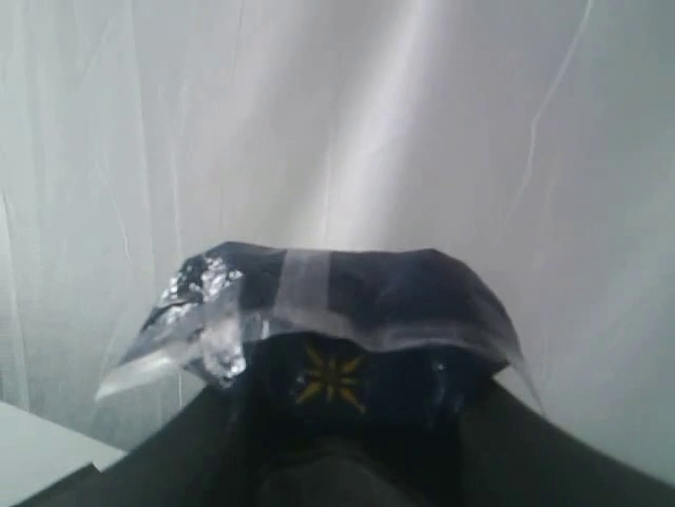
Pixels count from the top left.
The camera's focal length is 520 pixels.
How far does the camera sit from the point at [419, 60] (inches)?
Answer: 20.8 inches
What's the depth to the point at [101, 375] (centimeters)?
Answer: 85.0 centimeters
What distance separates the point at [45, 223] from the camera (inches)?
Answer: 30.8 inches
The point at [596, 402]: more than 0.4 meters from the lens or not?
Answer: yes
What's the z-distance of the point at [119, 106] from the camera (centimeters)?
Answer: 66.3 centimeters
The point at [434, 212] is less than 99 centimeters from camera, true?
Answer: yes
